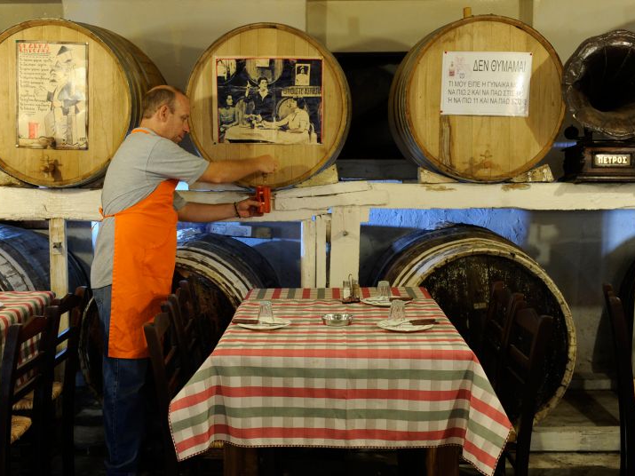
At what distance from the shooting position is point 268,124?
131 inches

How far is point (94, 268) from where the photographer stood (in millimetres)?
3077

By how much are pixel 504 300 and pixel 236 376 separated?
1.27 m

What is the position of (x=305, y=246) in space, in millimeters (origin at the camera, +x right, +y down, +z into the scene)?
(-58, 43, 3556)

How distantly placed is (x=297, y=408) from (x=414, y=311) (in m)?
0.76

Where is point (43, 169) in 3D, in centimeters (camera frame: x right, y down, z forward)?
(-131, -33, 335)

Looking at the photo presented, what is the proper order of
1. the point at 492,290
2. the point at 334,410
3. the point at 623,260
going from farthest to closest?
the point at 623,260 > the point at 492,290 > the point at 334,410

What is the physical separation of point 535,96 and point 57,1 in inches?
118

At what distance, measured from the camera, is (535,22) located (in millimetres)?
4299

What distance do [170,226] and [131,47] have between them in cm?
107

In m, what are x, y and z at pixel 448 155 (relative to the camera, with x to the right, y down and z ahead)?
(0.62, -0.39, 3.35)

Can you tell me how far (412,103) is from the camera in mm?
3308

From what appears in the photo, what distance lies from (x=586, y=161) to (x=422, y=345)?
1.68 metres

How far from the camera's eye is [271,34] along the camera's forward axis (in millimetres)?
3317

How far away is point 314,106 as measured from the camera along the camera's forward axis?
131 inches

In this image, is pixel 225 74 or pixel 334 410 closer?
pixel 334 410

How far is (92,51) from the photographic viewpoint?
3.27m

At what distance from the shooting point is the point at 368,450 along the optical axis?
3.59 metres

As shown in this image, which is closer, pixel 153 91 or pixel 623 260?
pixel 153 91

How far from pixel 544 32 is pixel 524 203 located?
1.39 m

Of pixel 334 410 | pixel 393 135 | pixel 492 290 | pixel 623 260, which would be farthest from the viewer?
pixel 623 260

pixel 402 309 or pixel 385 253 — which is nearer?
pixel 402 309

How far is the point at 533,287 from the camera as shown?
3.39 m
